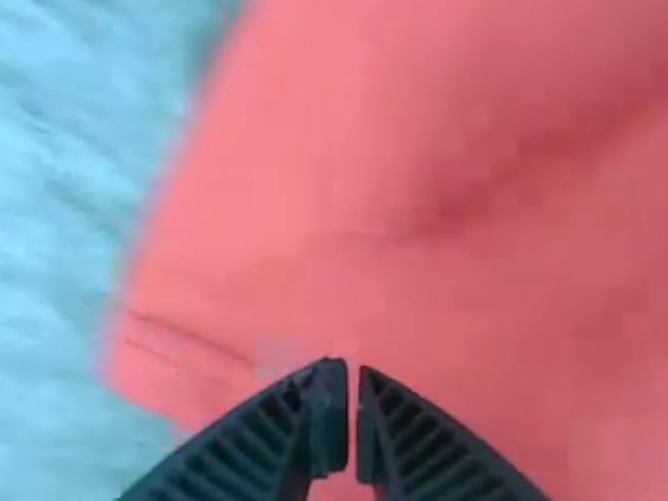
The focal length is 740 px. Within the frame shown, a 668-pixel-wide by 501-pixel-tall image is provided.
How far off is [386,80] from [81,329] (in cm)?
12.0

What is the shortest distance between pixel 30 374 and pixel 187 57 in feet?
0.362

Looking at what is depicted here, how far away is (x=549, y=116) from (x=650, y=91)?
2.9 centimetres

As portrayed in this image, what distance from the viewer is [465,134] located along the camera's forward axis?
21.0 centimetres

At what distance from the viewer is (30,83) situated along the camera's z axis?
0.217 m

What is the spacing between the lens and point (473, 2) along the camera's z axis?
20.4 centimetres

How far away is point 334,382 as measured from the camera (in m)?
0.126

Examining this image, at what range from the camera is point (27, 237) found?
229 mm

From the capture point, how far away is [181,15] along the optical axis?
21.0 cm

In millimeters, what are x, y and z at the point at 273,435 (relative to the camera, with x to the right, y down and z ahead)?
(-9, 28, 112)

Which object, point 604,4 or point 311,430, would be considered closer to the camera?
point 311,430

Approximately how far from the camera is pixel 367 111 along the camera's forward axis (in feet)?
0.699

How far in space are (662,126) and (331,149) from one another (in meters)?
0.094

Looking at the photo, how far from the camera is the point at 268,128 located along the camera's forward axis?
216mm

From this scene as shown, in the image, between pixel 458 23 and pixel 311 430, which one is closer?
pixel 311 430

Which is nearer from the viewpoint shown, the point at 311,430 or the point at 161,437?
the point at 311,430

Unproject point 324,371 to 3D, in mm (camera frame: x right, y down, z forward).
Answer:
(-2, 21, 128)
